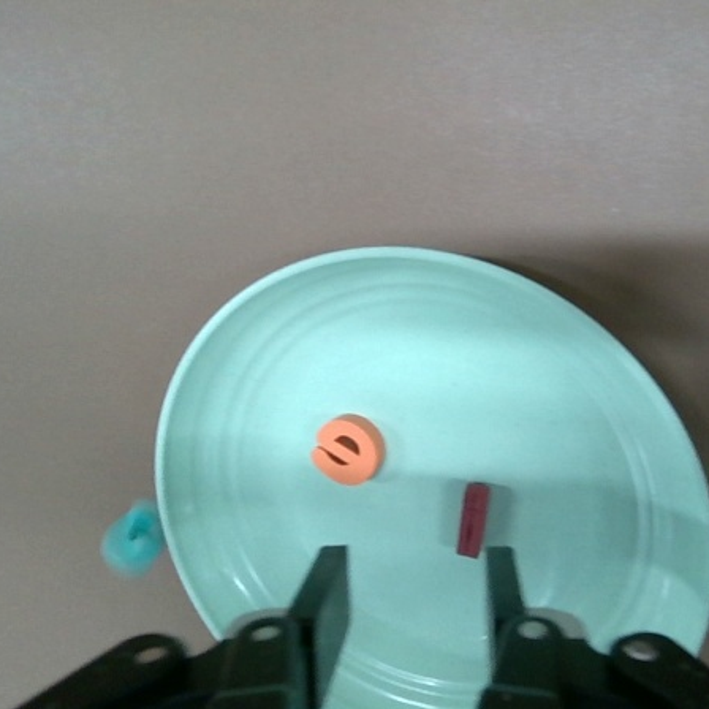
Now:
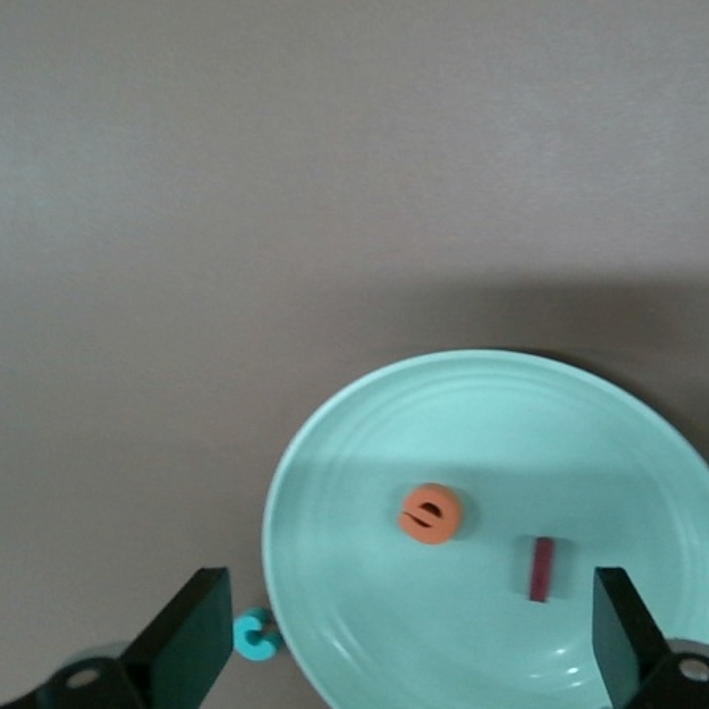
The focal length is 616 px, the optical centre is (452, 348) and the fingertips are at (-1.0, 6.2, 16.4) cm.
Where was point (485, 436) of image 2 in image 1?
[420, 366]
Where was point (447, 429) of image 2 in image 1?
[369, 352]
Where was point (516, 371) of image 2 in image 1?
[462, 282]
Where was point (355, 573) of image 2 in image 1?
[260, 510]
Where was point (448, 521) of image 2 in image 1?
[367, 460]
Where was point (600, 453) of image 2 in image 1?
[557, 401]
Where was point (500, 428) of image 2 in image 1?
[440, 358]
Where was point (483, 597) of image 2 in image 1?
[403, 546]
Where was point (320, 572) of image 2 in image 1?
[221, 505]
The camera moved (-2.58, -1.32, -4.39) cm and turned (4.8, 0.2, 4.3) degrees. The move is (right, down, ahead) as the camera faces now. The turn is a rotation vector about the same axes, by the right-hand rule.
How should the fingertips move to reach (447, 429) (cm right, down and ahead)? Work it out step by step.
In image 1: (369, 352)
Lens distortion: small
Without the rotation = (369, 352) rotated by (-4.8, -0.2, -4.3) degrees = (369, 410)
Parallax in x = 369 - 447 = -78 px
Pixels from centre = 369 - 452 = -83 px
Depth = (focal length * move right - pixels from centre * move ahead) / parallax = (616 * (-2.58) - (-83) * (-4.39)) / (-78) = (-1589.28 - 364.37) / (-78) = -1953.65 / (-78) = 25.0 cm
Right of the camera = (x - centre x) * depth / focal length = (447 - 452) * 25.0 / 616 = -0.2 cm
Down from the camera = (y - centre y) * depth / focal length = (429 - 348) * 25.0 / 616 = 3.3 cm
Offset = (right, down, depth) - fingertips = (-0.2, 3.3, 25.0) - (-1.0, 6.2, 16.4) = (0.8, -2.9, 8.6) cm
If I closed now, would that point be between the fingertips? no
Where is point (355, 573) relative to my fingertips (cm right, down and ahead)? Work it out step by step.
In image 1: (260, 510)
Lens distortion: small
Without the rotation = (260, 510) rotated by (-4.8, -0.2, -4.3) degrees = (267, 581)
Parallax in x = 267 - 355 = -88 px
Pixels from centre = 267 - 452 = -185 px
Depth = (focal length * move right - pixels from centre * move ahead) / parallax = (616 * (-2.58) - (-185) * (-4.39)) / (-88) = (-1589.28 - 812.15) / (-88) = -2401.43 / (-88) = 27.3 cm
Right of the camera = (x - centre x) * depth / focal length = (355 - 452) * 27.3 / 616 = -4.3 cm
Down from the camera = (y - centre y) * depth / focal length = (573 - 348) * 27.3 / 616 = 10.0 cm
Offset = (right, down, depth) - fingertips = (-4.3, 10.0, 27.3) - (-1.0, 6.2, 16.4) = (-3.3, 3.8, 10.9) cm
If I closed now, would that point be between the fingertips? no
